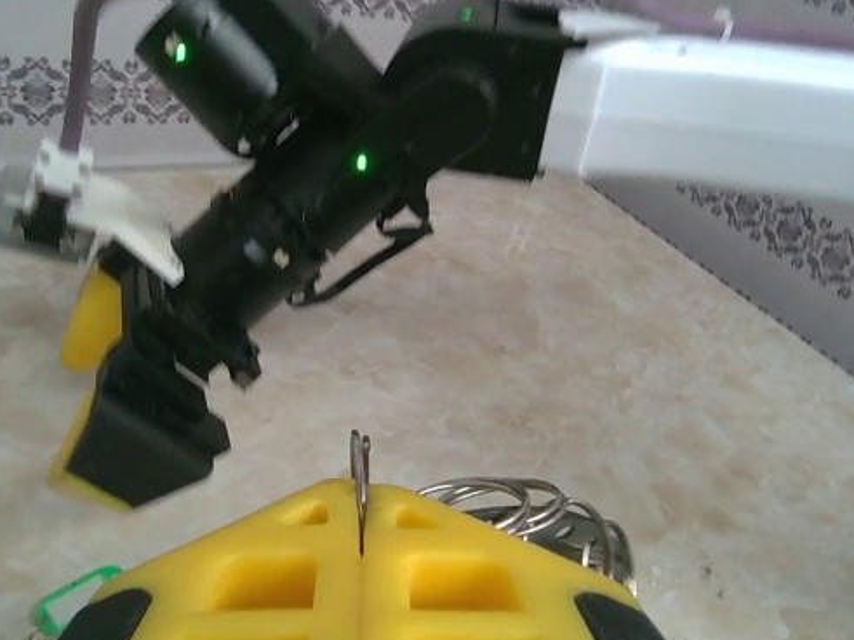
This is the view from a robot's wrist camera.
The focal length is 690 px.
shift to point the jaws at the green-tagged key at <53, 611>:
6 inches left and 9 inches down
